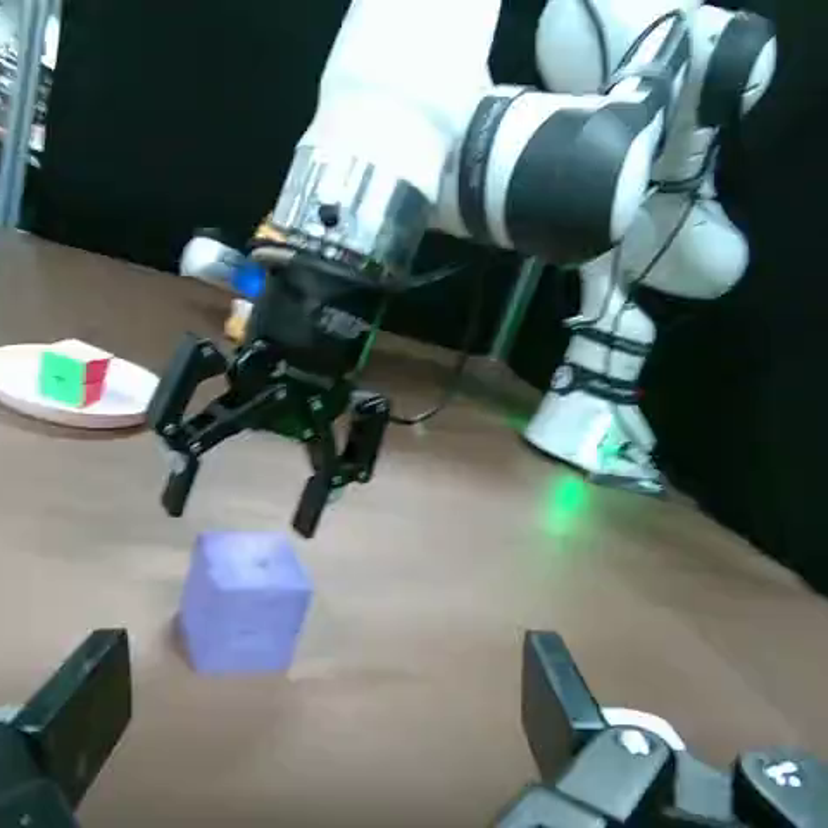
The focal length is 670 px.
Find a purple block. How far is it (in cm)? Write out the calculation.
Pixel: (249, 587)
Edges: (244, 532), (244, 671)
Apparent span = 671 - 532 = 139 px
Real span ≈ 8.4 cm
Depth = focal length · real span / apparent span = 670 · 8.4 / 139 = 40.5 cm
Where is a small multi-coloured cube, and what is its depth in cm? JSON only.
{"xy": [73, 366], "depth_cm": 64.8}
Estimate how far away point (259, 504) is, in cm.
60.6
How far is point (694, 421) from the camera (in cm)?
105.0
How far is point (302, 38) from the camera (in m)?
1.324
